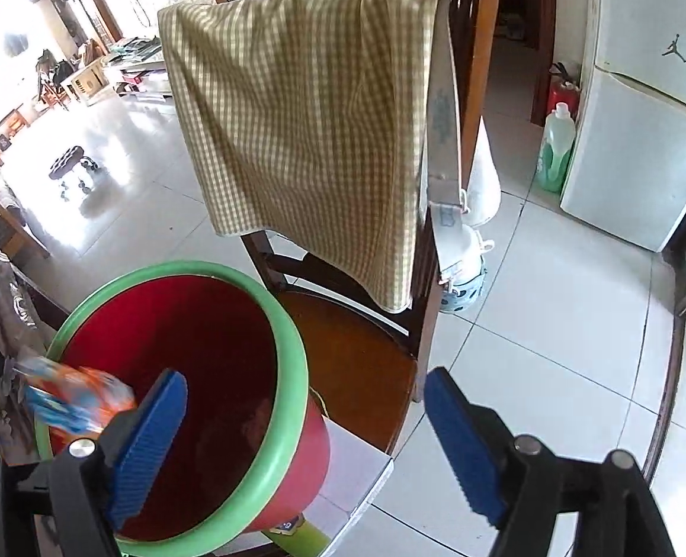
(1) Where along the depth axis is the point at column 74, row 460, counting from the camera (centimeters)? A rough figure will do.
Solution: 6
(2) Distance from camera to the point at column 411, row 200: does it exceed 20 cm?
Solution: yes
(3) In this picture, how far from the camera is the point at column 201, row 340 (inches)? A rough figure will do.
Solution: 14
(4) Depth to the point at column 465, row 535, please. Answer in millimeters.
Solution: 720
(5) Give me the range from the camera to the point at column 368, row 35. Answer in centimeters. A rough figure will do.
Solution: 27
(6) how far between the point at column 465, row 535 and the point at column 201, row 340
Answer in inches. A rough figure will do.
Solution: 33
